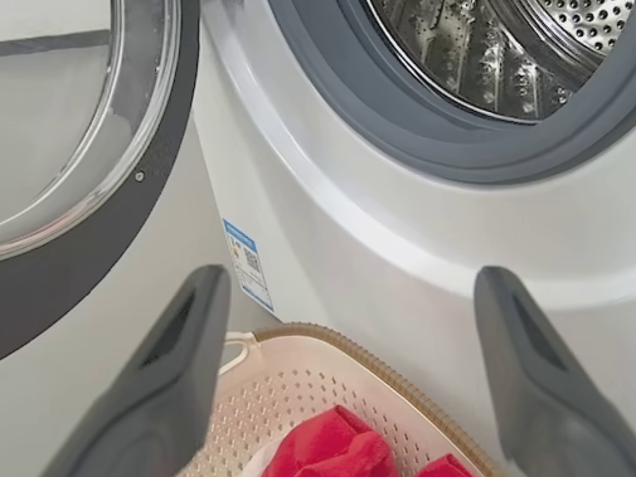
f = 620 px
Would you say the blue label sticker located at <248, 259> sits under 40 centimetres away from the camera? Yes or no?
no
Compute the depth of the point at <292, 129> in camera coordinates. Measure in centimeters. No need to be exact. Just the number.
54
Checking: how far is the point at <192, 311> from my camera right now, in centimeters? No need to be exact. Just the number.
9
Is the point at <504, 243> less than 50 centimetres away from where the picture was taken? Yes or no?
yes
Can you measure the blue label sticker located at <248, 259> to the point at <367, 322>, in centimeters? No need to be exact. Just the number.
20
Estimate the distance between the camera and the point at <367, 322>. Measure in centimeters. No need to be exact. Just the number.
56
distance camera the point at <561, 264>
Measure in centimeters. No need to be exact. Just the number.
37
